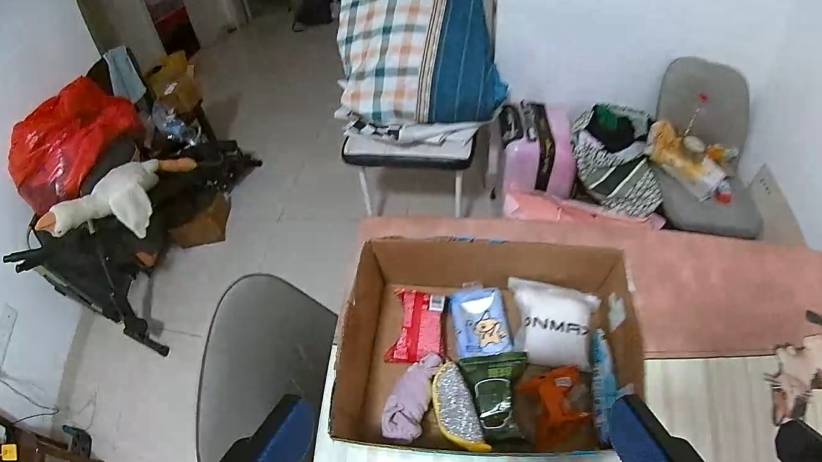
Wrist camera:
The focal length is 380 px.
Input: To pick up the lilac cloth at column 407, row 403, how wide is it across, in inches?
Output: about 2in
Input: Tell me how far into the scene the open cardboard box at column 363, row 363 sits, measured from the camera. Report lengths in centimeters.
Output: about 45cm
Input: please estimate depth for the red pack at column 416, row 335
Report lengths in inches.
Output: about 18in
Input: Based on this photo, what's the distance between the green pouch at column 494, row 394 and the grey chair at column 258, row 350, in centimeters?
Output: about 29cm
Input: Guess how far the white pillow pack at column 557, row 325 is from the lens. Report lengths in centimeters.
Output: about 44cm
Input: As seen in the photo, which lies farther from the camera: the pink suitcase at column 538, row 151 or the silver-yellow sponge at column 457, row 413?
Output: the pink suitcase
